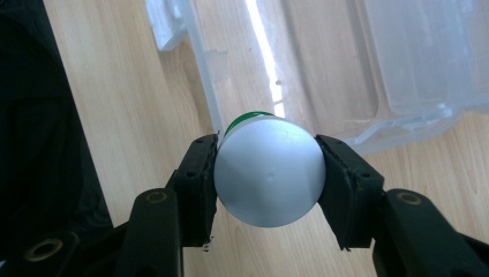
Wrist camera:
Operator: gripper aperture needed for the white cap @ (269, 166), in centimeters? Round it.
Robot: ~4 centimeters
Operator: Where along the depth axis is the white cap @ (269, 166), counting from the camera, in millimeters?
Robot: ~83 millimeters
